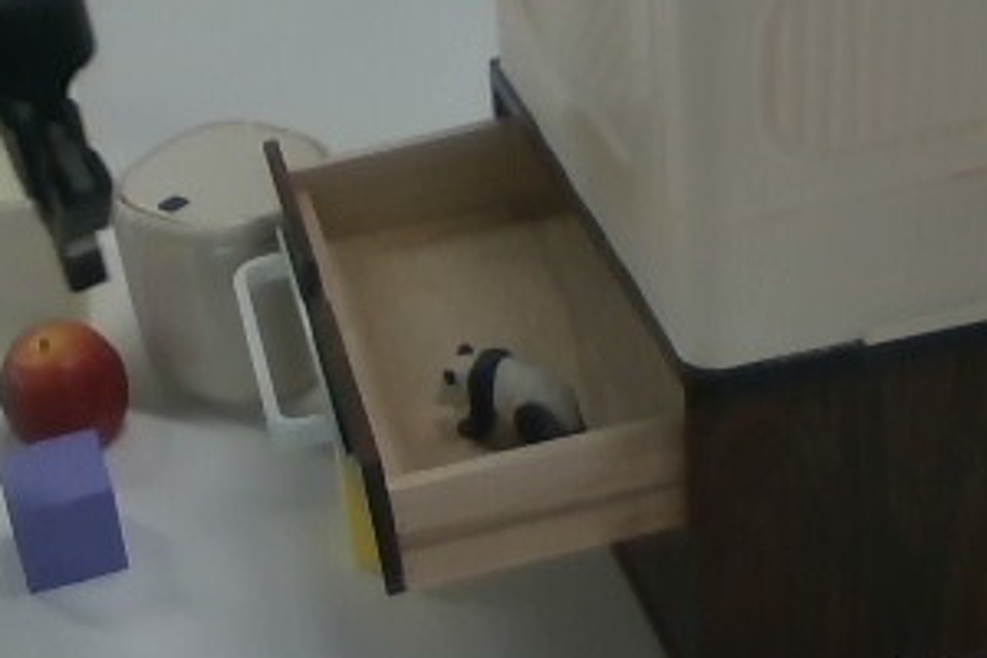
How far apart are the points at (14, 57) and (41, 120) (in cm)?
3.4
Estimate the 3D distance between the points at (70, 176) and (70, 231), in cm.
4.4
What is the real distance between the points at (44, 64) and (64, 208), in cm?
6.8
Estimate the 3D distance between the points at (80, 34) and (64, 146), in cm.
5.2
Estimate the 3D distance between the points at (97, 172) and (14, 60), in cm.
6.3
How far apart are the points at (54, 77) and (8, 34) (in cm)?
3.1
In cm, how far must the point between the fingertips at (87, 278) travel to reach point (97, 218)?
5.9
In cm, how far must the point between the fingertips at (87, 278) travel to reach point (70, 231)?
6.5
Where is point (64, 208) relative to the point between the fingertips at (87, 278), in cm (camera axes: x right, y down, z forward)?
-0.1, -2.9, -9.2
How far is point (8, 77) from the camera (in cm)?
90.8
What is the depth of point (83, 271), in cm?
100.0
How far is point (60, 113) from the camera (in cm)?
92.6
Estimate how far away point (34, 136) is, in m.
0.927
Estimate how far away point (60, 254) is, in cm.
99.8
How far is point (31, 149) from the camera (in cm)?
94.7
